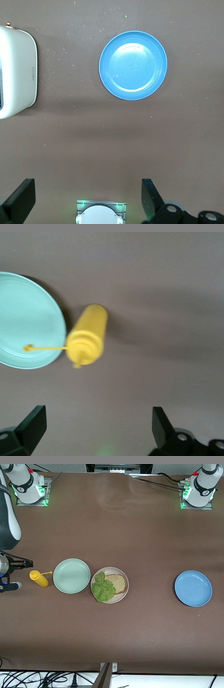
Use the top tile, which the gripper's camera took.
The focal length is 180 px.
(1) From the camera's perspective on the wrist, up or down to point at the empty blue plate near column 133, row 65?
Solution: Looks like up.
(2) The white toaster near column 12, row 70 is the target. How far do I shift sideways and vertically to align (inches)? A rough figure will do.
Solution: That's 8 inches to the left and 6 inches up.
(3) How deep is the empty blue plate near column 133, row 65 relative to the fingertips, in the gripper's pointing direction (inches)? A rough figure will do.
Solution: Close to 16 inches.
